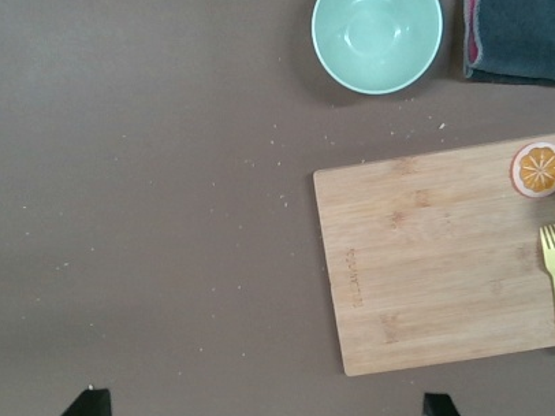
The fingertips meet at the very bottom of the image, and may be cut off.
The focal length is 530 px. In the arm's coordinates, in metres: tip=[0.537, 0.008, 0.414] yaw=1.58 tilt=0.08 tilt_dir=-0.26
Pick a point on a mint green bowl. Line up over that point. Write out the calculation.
Mint green bowl: pixel (377, 18)
Where the gripper would land: (301, 194)
Error right in the picture ≈ 0.079 m
Error up in the picture ≈ 0.176 m
Picture right, in the arm's axes = (cos(yaw), sin(yaw)) = (cos(1.58), sin(1.58)) = (-0.009, 1.000)
Picture up, in the arm's axes = (-sin(yaw), cos(yaw)) = (-1.000, -0.009)
Move = error right · picture right + error up · picture up = 0.079 · (-0.009, 1.000) + 0.176 · (-1.000, -0.009) = (-0.177, 0.077) m
Goal = tip + move = (0.537, 0.008) + (-0.177, 0.077) = (0.360, 0.085) m
Length of the move = √((-0.177)² + 0.077²) = 0.193 m
Lined up before moving (within 0.02 m)? 0.193 ≥ 0.02, so no
